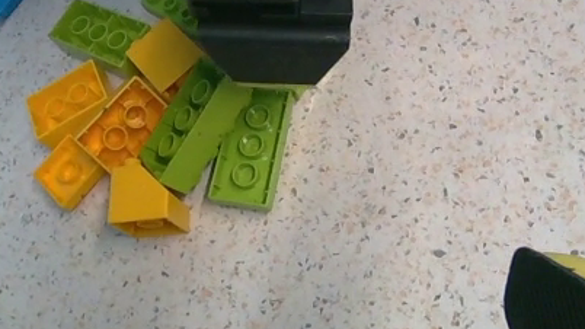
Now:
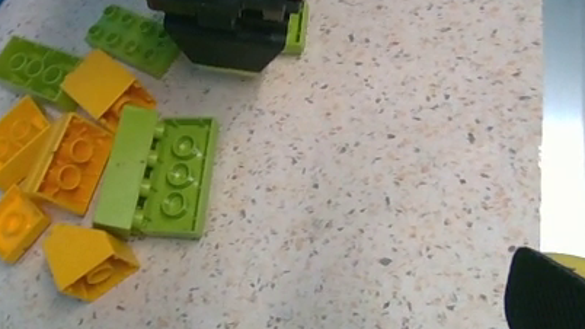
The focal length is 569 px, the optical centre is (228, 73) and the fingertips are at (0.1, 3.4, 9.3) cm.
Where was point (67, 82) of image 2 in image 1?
[133, 49]
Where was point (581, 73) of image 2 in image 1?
out of view
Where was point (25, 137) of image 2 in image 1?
[83, 101]
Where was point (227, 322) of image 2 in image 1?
[272, 298]
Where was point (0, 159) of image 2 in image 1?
[55, 118]
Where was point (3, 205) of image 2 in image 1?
[58, 155]
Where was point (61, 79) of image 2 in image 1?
[127, 46]
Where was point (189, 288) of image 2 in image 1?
[235, 261]
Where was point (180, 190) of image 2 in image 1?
[251, 162]
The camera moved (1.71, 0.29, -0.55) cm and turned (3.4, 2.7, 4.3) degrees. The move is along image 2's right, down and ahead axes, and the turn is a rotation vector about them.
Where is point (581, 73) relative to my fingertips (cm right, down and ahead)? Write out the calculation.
Same point in image 1: out of view, so can't triangulate
Depth by eye ≈ 27.4 cm
Right of the camera ≈ 17.2 cm
Down from the camera ≈ 0.0 cm
Offset = (right, down, depth) − fingertips = (17.2, 0.0, 27.4) − (0.1, 3.4, 9.3) = (17.1, -3.4, 18.1) cm
If I closed now, would that point be between the fingertips? no
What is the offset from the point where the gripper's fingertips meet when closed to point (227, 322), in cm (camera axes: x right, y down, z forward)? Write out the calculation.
Same point in image 1: (272, 298)
Lens distortion: small
Corrected for the turn = (272, 298) rotated by (-3.4, -2.7, -4.3) degrees = (264, 334)
Disparity in x = 264 − 227 = 37 px
Pixels from centre = 264 − 228 = 36 px
Depth = (focal length × move right − pixels from centre × move ahead) / disparity = (569 × 1.71 − 36 × (-0.55)) / 37 = (972.99 − (-19.8)) / 37 = 992.79 / 37 = 26.8 cm
Right of the camera = (x − centre x) × depth / focal length = (227 − 228) × 26.8 / 569 = 0.0 cm
Down from the camera = (y − centre y) × depth / focal length = (322 − 73) × 26.8 / 569 = 11.7 cm
Offset = (right, down, depth) − fingertips = (0.0, 11.7, 26.8) − (0.1, 3.4, 9.3) = (-0.1, 8.3, 17.5) cm
If I closed now, would that point be between the fingertips? no
